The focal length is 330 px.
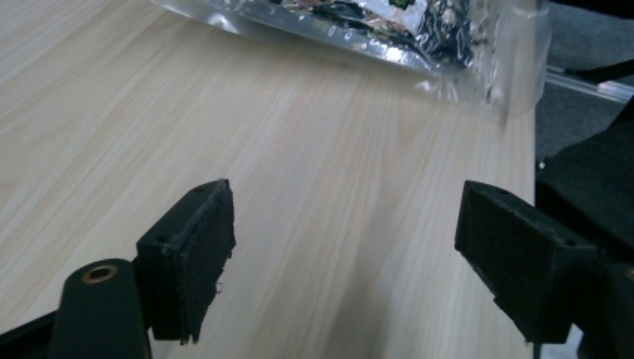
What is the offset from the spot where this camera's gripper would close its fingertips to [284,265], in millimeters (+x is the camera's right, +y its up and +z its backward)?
(-24, -30, -28)

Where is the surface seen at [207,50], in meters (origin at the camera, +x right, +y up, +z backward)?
(-0.071, 0.083, -0.207)

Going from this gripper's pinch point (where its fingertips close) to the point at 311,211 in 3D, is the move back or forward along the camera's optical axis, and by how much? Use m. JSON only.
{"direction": "forward", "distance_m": 0.042}

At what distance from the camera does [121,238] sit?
14.3cm

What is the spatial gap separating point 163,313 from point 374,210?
0.362 ft

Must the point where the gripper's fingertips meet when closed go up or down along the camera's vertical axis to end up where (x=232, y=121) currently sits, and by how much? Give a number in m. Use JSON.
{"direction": "up", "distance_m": 0.039}

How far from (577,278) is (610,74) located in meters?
1.635

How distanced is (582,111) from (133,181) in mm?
1464

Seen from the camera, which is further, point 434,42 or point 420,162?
point 434,42

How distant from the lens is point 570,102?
46.29 inches

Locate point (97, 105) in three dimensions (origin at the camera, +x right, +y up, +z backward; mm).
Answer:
(-122, 41, -179)

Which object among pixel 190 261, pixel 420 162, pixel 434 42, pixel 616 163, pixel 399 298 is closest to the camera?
pixel 190 261

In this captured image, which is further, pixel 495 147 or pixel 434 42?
pixel 434 42

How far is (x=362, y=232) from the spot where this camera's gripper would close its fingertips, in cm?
4.4

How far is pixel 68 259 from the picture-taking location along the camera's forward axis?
13.7 centimetres

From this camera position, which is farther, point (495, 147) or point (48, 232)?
point (495, 147)

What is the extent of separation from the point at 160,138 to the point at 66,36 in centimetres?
10.9

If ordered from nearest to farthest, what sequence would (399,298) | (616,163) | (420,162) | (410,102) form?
(399,298), (420,162), (410,102), (616,163)

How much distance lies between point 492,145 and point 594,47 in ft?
5.462

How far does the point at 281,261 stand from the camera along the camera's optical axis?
143 mm

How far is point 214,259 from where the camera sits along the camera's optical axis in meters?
0.081

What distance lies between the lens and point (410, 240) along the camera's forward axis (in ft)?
0.498

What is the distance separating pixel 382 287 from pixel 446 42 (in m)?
0.172

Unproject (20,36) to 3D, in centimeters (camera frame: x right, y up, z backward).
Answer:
(-18.6, 9.0, -20.3)

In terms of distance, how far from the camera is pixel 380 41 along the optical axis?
212mm

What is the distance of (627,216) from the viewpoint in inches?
8.66

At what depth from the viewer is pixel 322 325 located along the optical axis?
0.131m
